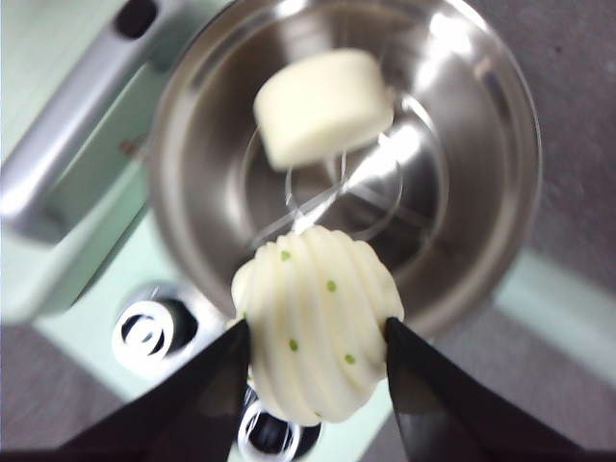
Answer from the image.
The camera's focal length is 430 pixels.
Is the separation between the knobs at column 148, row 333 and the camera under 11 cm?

no

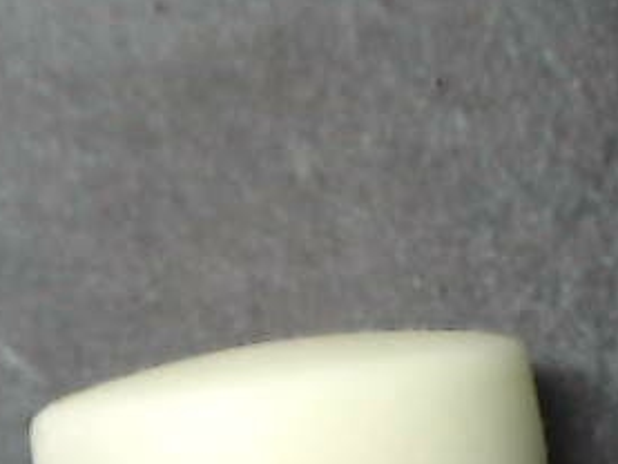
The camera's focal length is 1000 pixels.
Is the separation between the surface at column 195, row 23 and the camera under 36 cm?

yes

